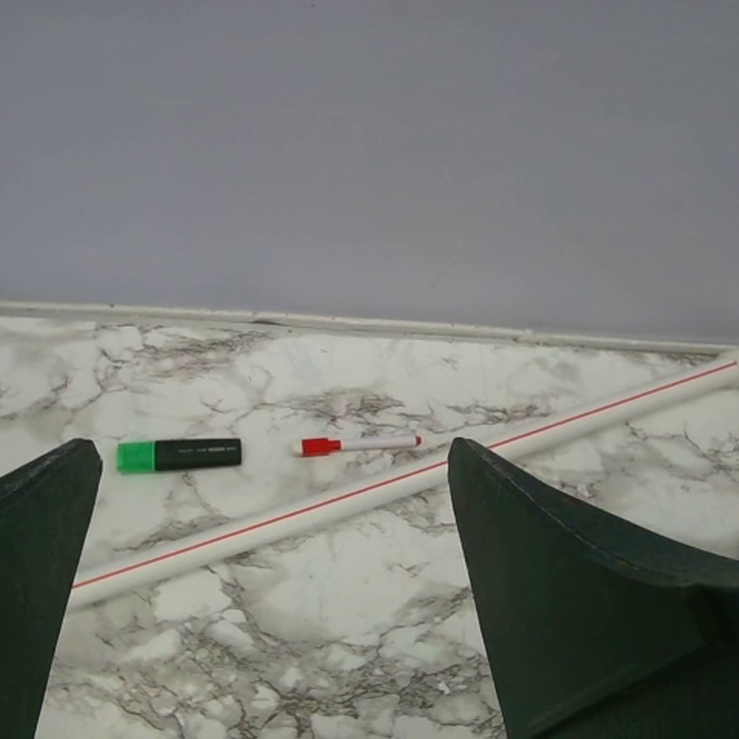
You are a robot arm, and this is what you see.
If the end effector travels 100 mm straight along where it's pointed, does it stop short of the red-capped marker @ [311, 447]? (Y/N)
Y
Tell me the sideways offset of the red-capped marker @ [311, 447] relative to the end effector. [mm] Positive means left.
-16
